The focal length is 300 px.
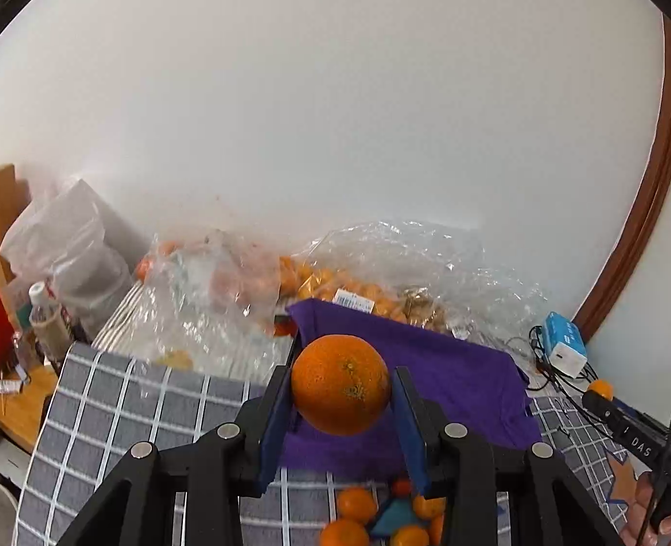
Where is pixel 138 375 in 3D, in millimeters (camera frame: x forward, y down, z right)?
(238, 97, -199)

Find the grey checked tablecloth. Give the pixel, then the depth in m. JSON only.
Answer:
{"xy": [128, 398], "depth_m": 0.217}

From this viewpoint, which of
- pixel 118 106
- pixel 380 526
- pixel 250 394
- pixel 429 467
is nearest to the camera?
pixel 429 467

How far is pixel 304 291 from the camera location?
421mm

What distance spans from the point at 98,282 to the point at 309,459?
43.4cm

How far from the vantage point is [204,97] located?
1.212ft

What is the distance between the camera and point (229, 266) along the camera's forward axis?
0.350 m

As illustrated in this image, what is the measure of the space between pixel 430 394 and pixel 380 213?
0.286 meters

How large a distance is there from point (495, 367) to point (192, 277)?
0.436 m

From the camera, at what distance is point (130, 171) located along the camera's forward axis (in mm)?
415

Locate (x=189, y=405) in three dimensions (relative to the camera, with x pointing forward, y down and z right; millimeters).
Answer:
(240, 123, -140)

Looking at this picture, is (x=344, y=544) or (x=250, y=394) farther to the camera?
(x=250, y=394)

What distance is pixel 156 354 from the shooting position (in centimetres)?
26.8

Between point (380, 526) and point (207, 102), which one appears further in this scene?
point (207, 102)

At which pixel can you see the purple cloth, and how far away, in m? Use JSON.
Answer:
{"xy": [443, 374], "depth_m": 0.372}

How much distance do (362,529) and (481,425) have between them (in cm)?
21.3

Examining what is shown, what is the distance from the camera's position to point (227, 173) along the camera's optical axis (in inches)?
17.09

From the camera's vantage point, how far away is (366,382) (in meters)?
0.100

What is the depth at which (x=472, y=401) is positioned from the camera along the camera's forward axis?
0.337m
